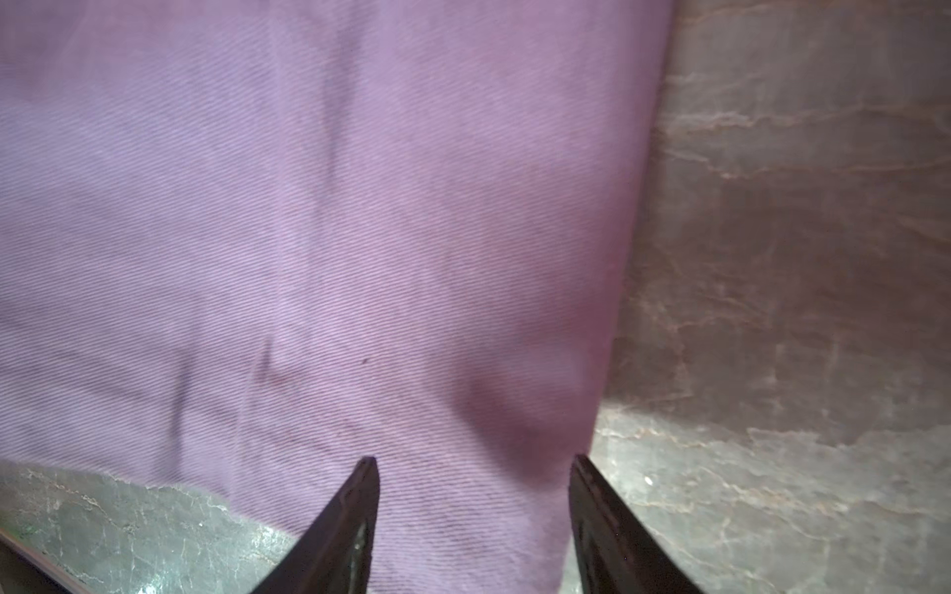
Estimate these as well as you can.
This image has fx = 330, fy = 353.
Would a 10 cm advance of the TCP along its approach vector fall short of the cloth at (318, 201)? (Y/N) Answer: N
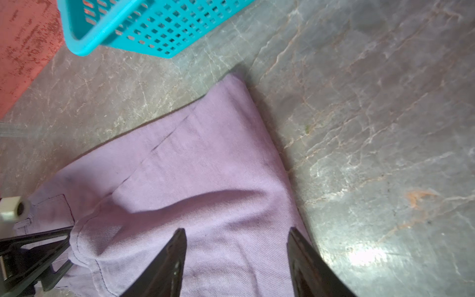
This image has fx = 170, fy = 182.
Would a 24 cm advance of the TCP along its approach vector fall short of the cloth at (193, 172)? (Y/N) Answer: N
